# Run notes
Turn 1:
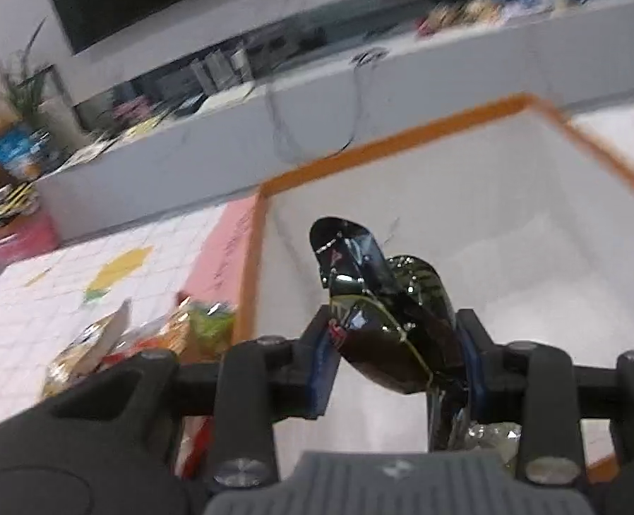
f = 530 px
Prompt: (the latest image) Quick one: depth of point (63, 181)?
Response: 192.9 centimeters.

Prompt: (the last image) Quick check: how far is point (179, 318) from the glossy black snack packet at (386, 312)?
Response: 25.9 centimeters.

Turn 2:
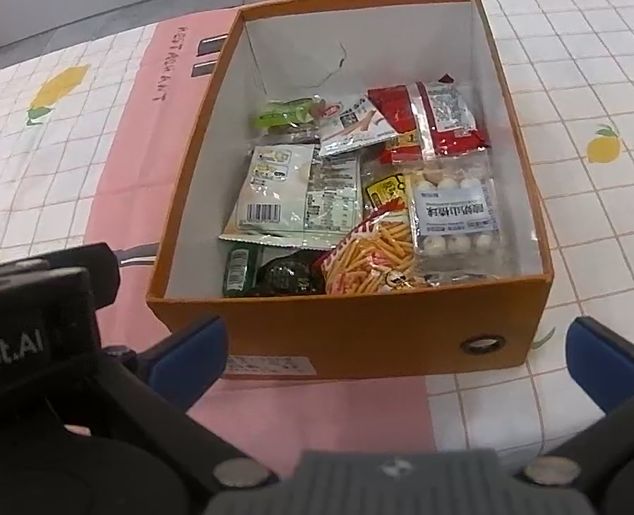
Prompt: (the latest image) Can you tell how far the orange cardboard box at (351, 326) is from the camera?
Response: 27.4 centimeters.

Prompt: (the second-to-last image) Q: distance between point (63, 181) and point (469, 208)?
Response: 194.0 centimeters.

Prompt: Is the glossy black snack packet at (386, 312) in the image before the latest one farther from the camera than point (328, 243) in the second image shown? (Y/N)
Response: N.

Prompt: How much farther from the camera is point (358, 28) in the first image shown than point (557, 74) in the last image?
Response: 120.1 centimeters.

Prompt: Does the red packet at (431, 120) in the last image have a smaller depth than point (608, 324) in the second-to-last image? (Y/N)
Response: N.

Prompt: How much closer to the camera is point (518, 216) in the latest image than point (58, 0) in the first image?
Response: 135.5 centimeters.

